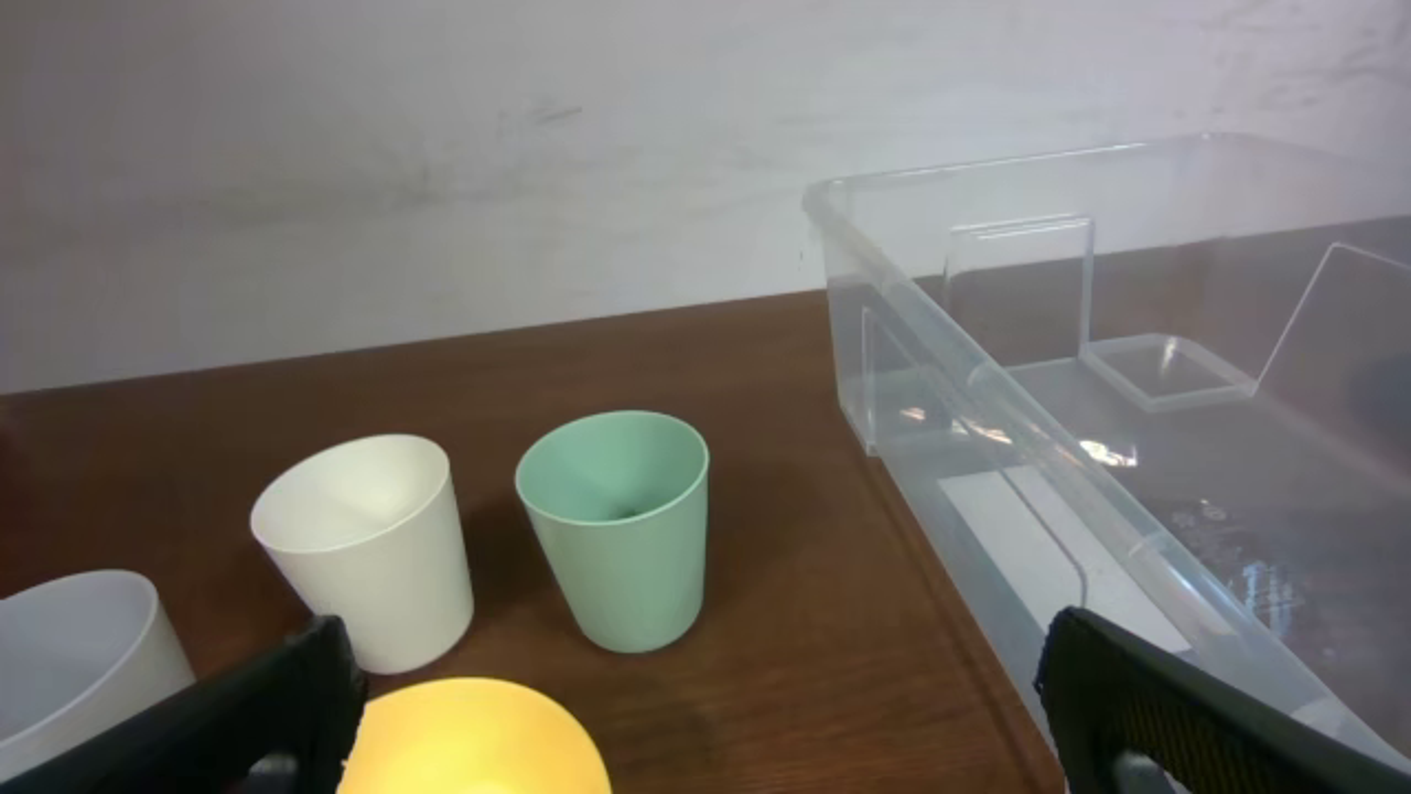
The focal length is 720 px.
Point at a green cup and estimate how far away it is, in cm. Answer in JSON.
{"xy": [609, 477], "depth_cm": 33.3}
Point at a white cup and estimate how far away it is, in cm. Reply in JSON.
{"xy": [349, 563], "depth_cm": 26.4}
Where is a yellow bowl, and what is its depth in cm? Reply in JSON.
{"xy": [457, 735], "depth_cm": 25.1}
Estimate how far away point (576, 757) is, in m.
0.230
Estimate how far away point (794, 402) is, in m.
0.476
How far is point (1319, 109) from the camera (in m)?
0.607
